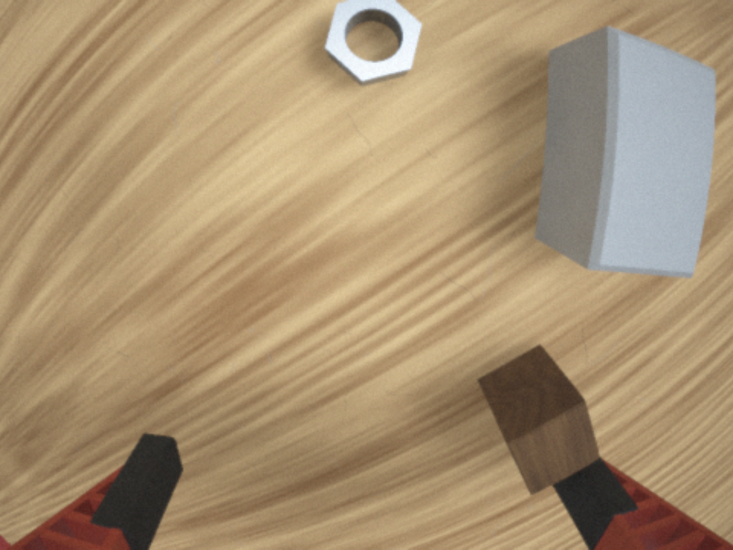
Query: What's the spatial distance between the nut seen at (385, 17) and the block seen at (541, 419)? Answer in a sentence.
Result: The direct distance between the nut seen at (385, 17) and the block seen at (541, 419) works out to 3.3 inches.
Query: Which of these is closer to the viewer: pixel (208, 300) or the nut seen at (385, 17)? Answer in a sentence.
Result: Of pixel (208, 300) and the nut seen at (385, 17), nearest the camera position is the nut seen at (385, 17).
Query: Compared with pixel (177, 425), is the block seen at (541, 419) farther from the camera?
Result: no
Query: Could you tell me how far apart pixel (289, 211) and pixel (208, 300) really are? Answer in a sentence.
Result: The 3D distance between pixel (289, 211) and pixel (208, 300) comes to 1.1 inches.
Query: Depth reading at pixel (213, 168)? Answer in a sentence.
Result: Pixel (213, 168) lies at roughly 3.2 inches from the camera.
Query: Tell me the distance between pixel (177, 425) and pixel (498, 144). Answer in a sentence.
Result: Measured point to point, pixel (177, 425) and pixel (498, 144) are 4.3 inches apart.
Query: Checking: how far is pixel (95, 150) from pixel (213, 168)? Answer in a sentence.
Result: The distance from pixel (95, 150) to pixel (213, 168) is 1.2 inches.
